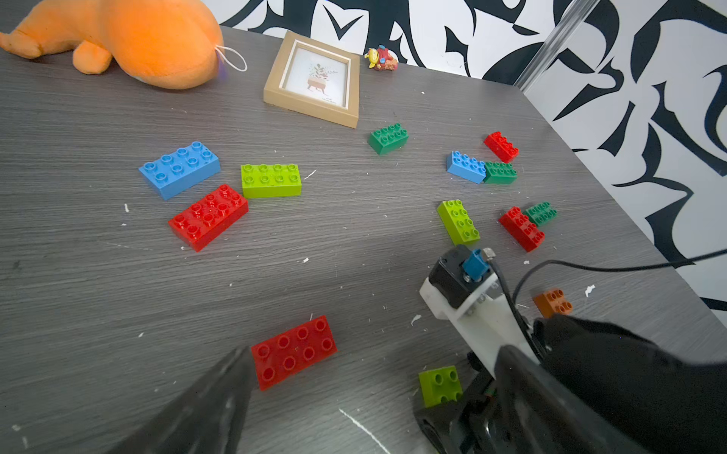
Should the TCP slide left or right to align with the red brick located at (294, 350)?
Left
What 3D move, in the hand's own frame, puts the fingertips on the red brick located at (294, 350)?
Left by 6.3cm, down by 9.9cm, forward by 7.9cm
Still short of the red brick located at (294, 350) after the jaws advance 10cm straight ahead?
No
